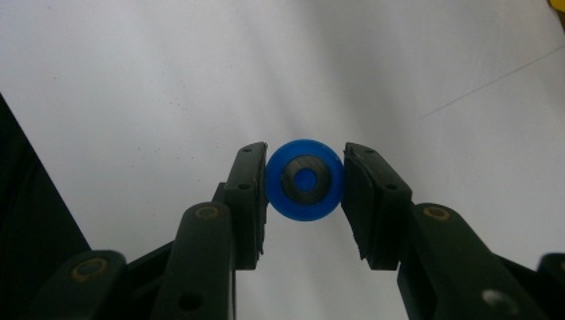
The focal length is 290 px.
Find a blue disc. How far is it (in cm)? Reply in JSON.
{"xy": [295, 210], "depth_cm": 9.0}
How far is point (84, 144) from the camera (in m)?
0.16
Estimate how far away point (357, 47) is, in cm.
17.1
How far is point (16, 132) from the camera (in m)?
0.23
